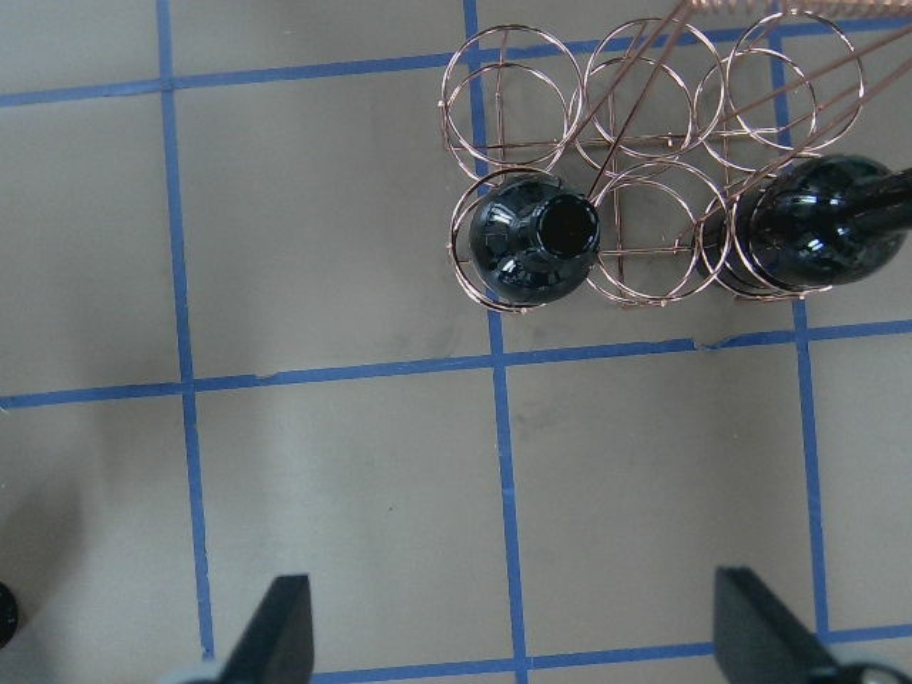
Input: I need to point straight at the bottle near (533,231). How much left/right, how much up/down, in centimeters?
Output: Right 1.8 centimeters / up 9.0 centimeters
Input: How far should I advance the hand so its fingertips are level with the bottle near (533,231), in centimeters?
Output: 11.8 centimeters
